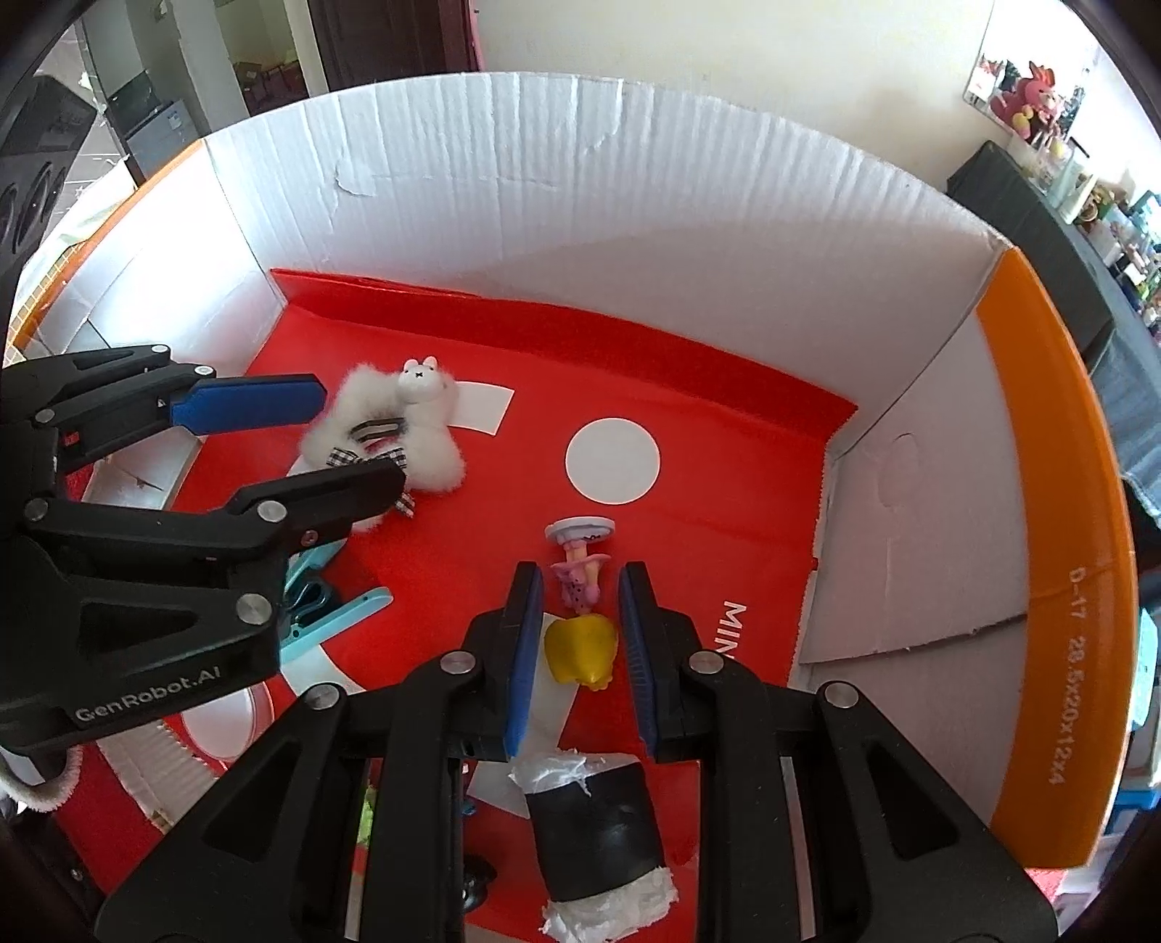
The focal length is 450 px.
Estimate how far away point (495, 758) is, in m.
0.063
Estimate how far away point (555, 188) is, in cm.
11.0
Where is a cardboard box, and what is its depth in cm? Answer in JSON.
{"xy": [437, 158], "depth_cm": 10.8}
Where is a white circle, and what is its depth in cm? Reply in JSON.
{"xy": [610, 460], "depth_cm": 15.3}
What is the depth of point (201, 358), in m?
0.145
